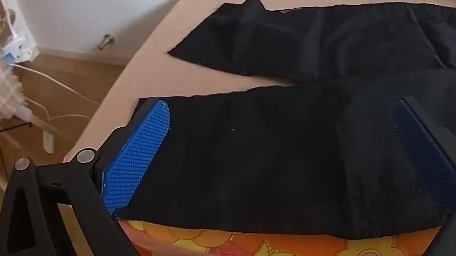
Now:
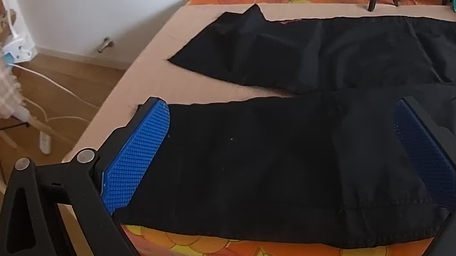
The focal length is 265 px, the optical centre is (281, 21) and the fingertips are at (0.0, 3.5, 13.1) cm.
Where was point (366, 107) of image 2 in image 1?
[369, 95]
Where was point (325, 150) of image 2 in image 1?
[328, 140]
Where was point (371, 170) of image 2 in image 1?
[375, 159]
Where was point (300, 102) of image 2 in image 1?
[301, 91]
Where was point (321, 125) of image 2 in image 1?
[324, 114]
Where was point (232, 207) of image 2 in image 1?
[235, 201]
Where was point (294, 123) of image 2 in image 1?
[296, 113]
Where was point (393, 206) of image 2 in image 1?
[398, 196]
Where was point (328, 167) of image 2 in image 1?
[331, 157]
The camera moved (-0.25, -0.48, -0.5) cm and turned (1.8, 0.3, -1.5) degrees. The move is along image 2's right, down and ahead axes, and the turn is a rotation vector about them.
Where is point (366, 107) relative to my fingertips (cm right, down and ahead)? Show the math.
In image 1: (369, 95)
Lens distortion: too large to triangulate
Estimated depth ≈ 31.3 cm
Right of the camera ≈ 10.8 cm
Down from the camera ≈ 11.0 cm
Offset = (right, down, depth) - fingertips = (10.8, 11.0, 31.3) - (0.0, 3.5, 13.1) = (10.8, 7.5, 18.2) cm
Would closing now pinch that exact spot? no
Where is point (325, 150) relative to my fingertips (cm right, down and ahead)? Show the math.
In image 1: (328, 140)
Lens distortion: too large to triangulate
Estimated depth ≈ 27.2 cm
Right of the camera ≈ 5.0 cm
Down from the camera ≈ 14.7 cm
Offset = (right, down, depth) - fingertips = (5.0, 14.7, 27.2) - (0.0, 3.5, 13.1) = (5.0, 11.2, 14.1) cm
Would closing now pinch that exact spot? no
